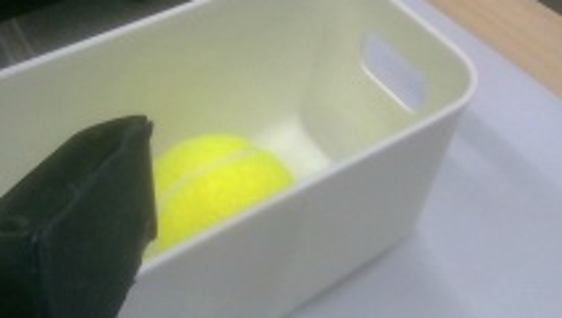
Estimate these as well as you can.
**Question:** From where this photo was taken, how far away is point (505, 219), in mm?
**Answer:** Around 269 mm

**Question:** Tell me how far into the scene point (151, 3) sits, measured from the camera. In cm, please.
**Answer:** Around 140.2 cm

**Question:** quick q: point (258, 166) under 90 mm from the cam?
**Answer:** No

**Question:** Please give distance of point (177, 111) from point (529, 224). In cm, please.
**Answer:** Around 17.2 cm

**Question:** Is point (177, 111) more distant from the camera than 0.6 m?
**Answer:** No

